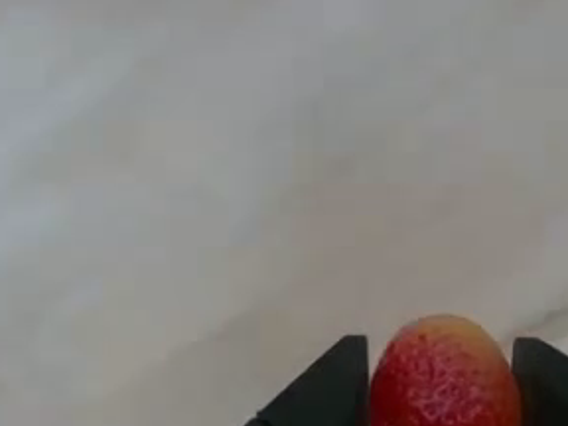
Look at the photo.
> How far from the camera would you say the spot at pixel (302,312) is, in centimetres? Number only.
17.4
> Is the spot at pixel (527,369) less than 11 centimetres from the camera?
yes
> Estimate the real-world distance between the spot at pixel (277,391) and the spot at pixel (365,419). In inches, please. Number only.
3.7
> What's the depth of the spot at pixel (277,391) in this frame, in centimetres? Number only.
17.6
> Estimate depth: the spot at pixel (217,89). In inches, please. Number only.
6.7
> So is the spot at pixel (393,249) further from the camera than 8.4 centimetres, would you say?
yes
